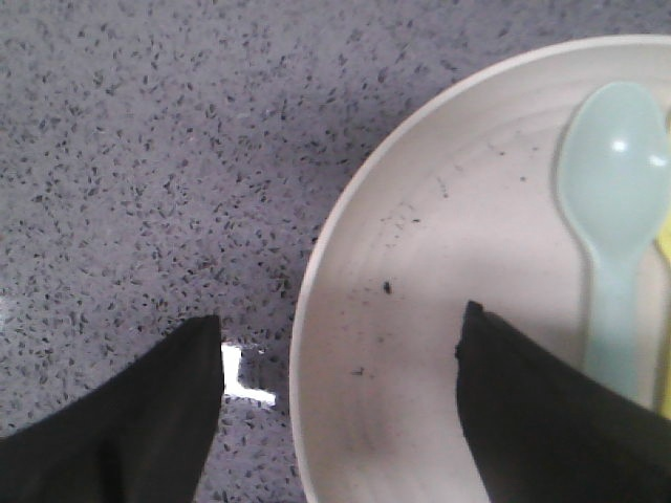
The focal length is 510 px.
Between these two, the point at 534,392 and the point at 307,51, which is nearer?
the point at 534,392

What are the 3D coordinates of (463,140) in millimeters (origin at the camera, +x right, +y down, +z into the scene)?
(43, -29, 173)

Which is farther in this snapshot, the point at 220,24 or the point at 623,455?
the point at 220,24

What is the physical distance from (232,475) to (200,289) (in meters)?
0.06

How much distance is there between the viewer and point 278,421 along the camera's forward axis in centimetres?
17.1

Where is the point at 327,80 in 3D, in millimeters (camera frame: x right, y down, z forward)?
(-3, -53, 184)

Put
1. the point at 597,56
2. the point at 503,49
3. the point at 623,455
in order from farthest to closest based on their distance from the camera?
the point at 503,49 → the point at 597,56 → the point at 623,455

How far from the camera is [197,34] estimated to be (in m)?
0.19

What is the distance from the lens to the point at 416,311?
17.1 cm

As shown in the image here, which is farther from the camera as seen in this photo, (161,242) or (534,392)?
(161,242)

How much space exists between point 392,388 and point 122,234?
10.8 cm

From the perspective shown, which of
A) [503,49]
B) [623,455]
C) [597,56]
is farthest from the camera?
[503,49]

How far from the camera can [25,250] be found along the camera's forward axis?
0.19m

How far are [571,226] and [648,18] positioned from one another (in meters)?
0.08

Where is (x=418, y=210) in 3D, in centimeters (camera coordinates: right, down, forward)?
(2.8, -0.6, 17.2)

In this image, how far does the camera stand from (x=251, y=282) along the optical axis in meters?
0.18

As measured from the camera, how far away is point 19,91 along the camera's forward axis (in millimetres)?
195

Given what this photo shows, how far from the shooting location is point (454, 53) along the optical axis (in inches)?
7.16

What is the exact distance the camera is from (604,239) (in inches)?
6.57

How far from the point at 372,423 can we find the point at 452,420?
0.03 metres

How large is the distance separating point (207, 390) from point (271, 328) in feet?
0.24

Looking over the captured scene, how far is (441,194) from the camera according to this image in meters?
0.17

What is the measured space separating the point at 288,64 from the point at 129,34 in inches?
2.45
